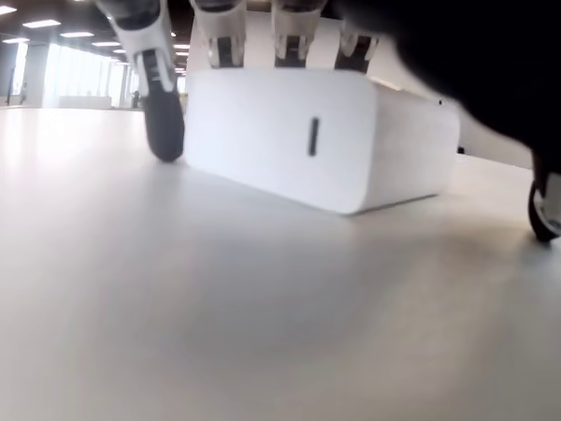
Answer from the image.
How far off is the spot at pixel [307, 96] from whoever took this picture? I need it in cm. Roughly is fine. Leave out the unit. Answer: 11
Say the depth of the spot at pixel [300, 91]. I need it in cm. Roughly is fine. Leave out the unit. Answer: 11
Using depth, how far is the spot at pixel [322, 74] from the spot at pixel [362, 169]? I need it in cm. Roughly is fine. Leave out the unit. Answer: 3
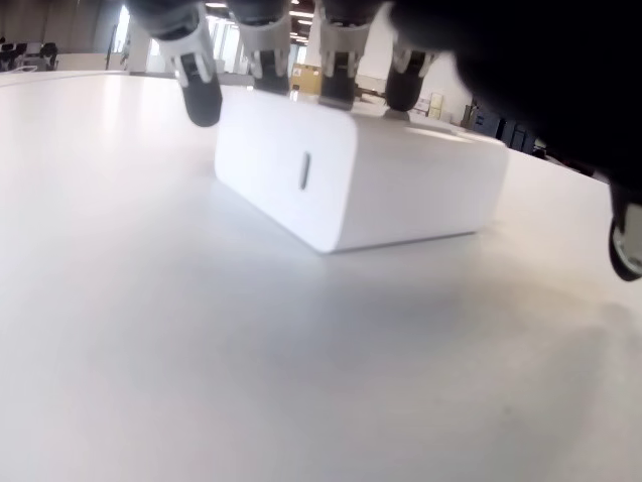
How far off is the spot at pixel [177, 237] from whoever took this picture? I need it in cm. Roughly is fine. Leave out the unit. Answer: 11
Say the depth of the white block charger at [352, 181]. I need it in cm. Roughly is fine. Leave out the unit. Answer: 11
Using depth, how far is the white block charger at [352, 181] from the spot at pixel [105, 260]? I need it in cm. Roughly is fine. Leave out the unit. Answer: 6
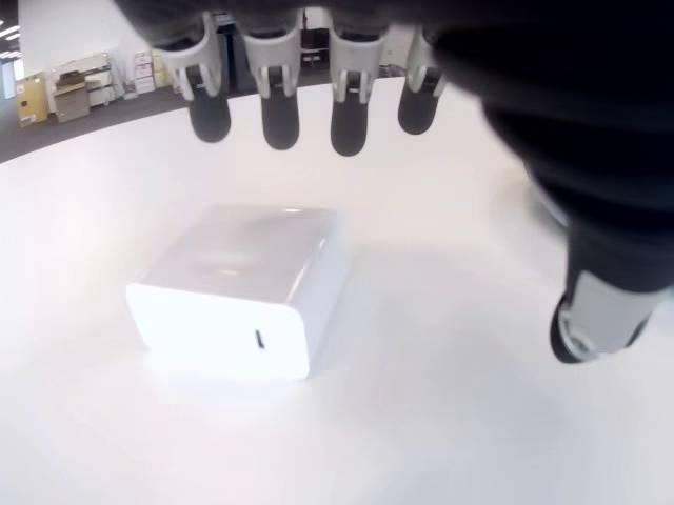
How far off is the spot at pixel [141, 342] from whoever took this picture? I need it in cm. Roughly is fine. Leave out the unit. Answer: 18
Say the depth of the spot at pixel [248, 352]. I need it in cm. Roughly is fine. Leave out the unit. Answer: 16
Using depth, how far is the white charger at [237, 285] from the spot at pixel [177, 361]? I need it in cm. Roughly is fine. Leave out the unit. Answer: 5
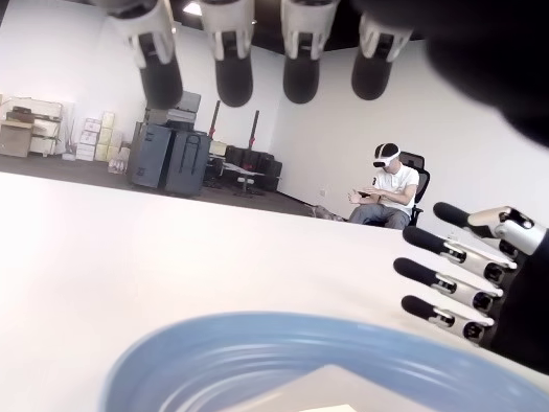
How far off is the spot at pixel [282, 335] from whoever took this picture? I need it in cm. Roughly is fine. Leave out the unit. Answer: 20
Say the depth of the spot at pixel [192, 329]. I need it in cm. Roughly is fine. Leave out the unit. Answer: 17
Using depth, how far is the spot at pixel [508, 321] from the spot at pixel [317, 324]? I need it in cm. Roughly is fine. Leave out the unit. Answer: 12
